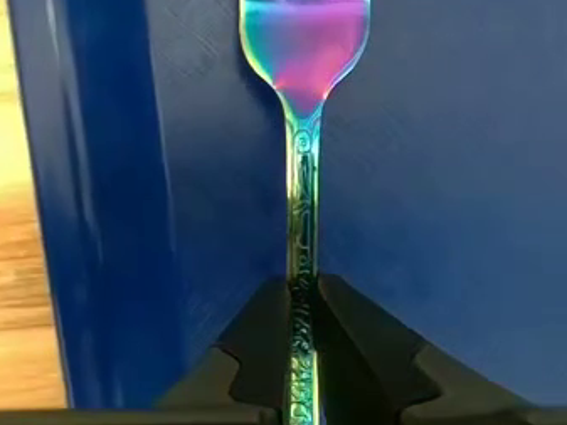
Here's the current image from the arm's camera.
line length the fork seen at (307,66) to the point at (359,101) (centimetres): 2.2
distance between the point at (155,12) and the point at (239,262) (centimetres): 5.7
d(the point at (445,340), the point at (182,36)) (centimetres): 9.6
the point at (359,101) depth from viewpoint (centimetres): 12.6
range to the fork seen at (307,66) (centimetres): 10.8
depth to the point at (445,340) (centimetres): 13.8
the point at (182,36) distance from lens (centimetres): 11.5
